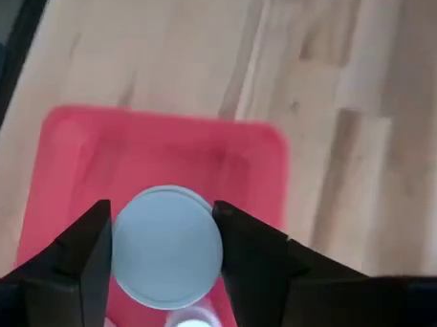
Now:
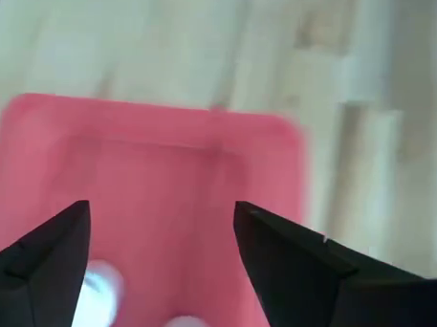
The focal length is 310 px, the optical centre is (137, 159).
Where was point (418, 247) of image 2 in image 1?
[404, 241]
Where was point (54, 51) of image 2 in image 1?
[86, 66]
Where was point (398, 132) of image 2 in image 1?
[392, 136]
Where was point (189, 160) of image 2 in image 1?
[198, 159]
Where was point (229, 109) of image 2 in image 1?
[236, 114]
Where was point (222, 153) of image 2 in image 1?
[227, 153]
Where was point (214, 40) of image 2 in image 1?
[224, 54]
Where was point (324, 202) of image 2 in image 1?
[318, 198]
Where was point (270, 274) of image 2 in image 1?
on the gripper
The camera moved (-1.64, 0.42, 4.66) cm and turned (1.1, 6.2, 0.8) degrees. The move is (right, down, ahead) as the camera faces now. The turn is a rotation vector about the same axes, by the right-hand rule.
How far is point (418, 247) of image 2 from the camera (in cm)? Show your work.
In image 1: (404, 241)
Lens distortion: small
With the camera's turn undone = (404, 241) rotated by (-1.1, -6.2, -0.8) degrees = (352, 237)
Disparity in x = 352 - 418 = -66 px
Pixels from centre = 352 - 137 = 215 px
Depth = (focal length · move right - pixels from centre · move ahead) / disparity = (310 · (-1.64) - 215 · 4.66) / (-66) = (-508.4 - 1001.9) / (-66) = -1510.3 / (-66) = 22.9 cm
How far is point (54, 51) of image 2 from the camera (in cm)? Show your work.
In image 1: (86, 66)
Lens distortion: small
With the camera's turn undone = (86, 66) rotated by (-1.1, -6.2, -0.8) degrees = (50, 71)
Disparity in y = 71 - 51 = 20 px
Pixels from centre = 71 - 159 = -88 px
Depth = (focal length · move down - pixels from centre · move ahead) / disparity = (310 · 0.42 - (-88) · 4.66) / 20 = (130.2 - (-410.08)) / 20 = 540.28 / 20 = 27.0 cm
